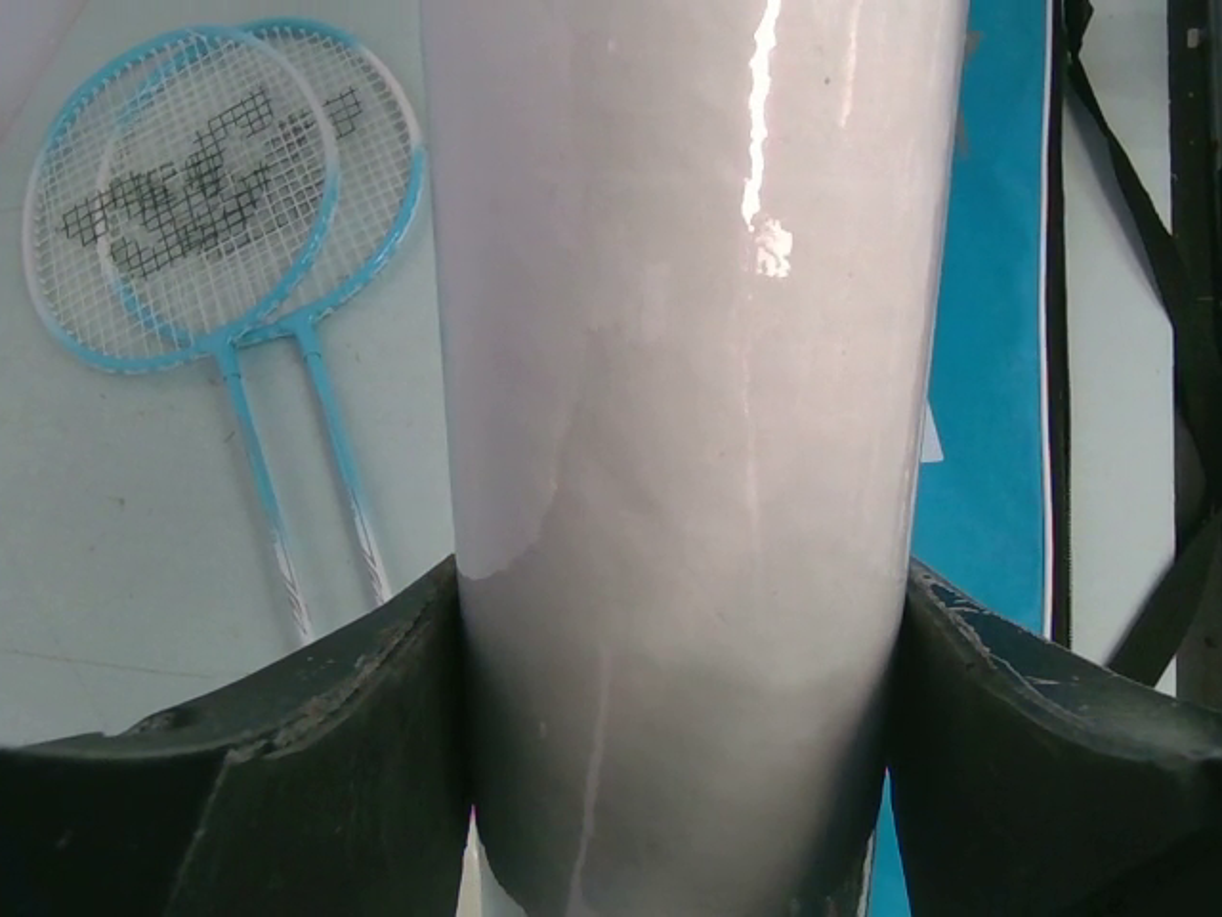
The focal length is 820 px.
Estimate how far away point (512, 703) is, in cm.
10.2
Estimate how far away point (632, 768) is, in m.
0.096
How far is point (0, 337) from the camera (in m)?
0.464
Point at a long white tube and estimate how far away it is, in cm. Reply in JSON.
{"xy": [692, 151], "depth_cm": 7.8}
